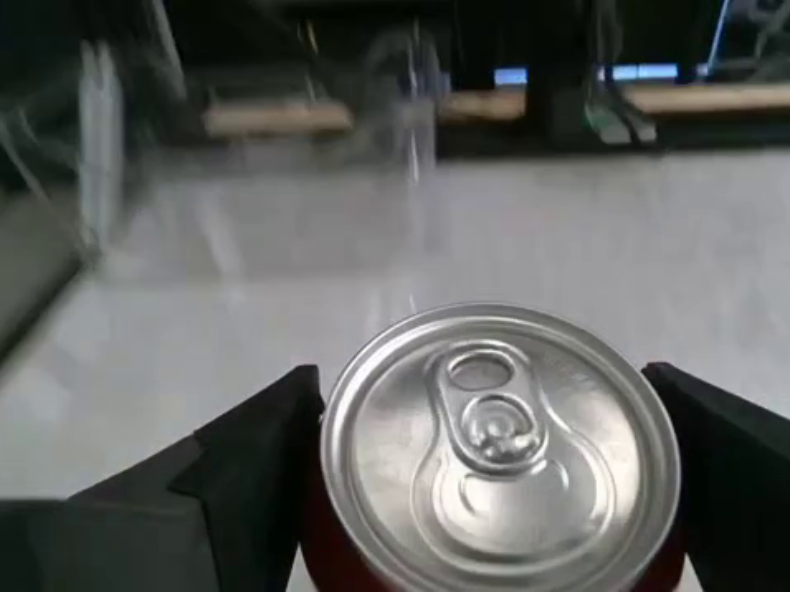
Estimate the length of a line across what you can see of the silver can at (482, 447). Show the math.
Physical span ≈ 5.2 cm
Edges: (323, 447), (675, 447)
Apparent span = 675 − 323 = 352 px
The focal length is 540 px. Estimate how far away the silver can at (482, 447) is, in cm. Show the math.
Distance = focal length × physical span ÷ apparent span = 540 × 5.2 ÷ 352 = 8.0 cm
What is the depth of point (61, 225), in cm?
43.0
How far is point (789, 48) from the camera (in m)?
2.892
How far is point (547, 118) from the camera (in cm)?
47.5
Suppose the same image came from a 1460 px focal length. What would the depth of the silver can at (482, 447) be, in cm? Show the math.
Distance = focal length × physical span ÷ apparent span = 1460 × 5.2 ÷ 352 = 21.6 cm
